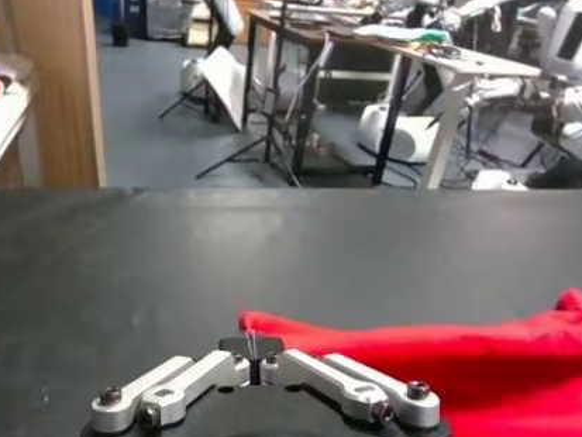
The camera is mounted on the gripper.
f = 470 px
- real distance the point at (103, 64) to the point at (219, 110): 185.9 centimeters
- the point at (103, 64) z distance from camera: 447.6 centimeters
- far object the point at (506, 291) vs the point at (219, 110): the point at (219, 110)
